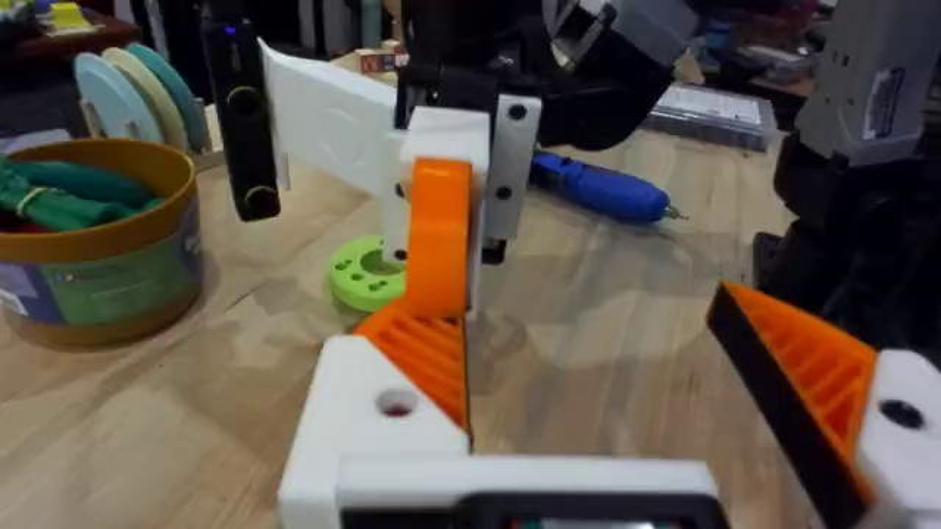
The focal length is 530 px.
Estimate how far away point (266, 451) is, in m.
0.313
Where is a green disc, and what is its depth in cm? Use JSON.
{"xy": [368, 272], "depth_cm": 44.9}
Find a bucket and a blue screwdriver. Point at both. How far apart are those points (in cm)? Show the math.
Bucket: pixel (103, 259), depth ≈ 32.1 cm
Blue screwdriver: pixel (603, 182), depth ≈ 55.8 cm
Gap across the image ≈ 37.0 cm
Depth gap = 55.8 − 32.1 = 23.7 cm
Straight-line distance = √(gap across the image² + depth gap²) = √(37.0² + 23.7²) = 43.9 cm
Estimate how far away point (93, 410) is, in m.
0.325
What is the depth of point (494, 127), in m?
0.233
